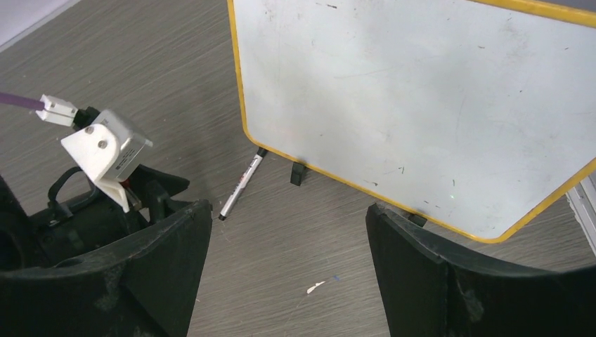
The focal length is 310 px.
Query: I need the approach-axis distance from the fingertips to the unwritten whiteboard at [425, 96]. (Unit: inches)
Result: approx. 4.3 in
Query: How far forward along the gripper's pointing direction does the marker sit relative to the gripper's fingertips in inches?
Result: approx. 7.4 in
Query: Tell me which way, left or right, the TCP should go for the unwritten whiteboard.
Result: right
Query: Which side of the fingers is the marker on, and how far over in inches?
Result: left: 1.5 in
